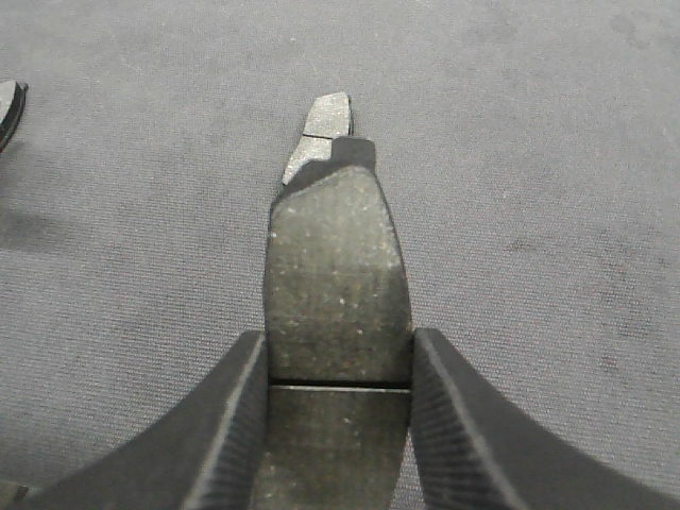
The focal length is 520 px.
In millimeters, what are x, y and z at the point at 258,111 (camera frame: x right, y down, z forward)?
(-64, -97, 403)

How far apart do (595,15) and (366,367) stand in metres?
0.442

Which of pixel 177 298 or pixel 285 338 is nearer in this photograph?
pixel 285 338

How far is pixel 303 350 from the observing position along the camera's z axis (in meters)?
0.120

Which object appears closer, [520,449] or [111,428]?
[520,449]

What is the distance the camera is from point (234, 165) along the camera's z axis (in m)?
0.375

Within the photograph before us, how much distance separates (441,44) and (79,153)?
0.968ft

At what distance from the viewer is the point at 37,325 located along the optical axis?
31.7 centimetres

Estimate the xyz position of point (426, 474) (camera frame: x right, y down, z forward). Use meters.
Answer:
(0.017, 0.048, 0.108)

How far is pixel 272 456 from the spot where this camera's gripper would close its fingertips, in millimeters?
25

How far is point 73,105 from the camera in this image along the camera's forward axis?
417 millimetres

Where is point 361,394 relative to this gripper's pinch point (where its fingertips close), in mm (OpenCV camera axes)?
(4, 6, 0)

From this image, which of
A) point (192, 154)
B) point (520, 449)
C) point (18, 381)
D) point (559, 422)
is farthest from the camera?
point (192, 154)

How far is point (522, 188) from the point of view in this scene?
352 mm

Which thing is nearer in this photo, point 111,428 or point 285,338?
point 285,338

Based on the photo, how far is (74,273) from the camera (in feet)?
1.095

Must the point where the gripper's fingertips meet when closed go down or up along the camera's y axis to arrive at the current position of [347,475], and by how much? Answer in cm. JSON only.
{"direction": "down", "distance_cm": 2.5}

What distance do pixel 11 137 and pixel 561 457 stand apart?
444 millimetres

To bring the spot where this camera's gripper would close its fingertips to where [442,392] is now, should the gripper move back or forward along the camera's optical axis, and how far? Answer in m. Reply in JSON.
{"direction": "back", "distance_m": 0.025}

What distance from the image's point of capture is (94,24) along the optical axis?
1.552 ft

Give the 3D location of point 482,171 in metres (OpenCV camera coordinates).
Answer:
(0.096, -0.046, 0.361)

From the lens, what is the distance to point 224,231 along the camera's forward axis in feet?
1.131

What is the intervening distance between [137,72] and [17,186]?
0.430 feet

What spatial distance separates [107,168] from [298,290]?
31.0 cm

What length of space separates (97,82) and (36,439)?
0.916ft

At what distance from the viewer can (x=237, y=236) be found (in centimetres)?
34.2

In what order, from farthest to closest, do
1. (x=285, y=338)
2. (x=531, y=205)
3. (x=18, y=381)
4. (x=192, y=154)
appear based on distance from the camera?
(x=192, y=154), (x=531, y=205), (x=18, y=381), (x=285, y=338)
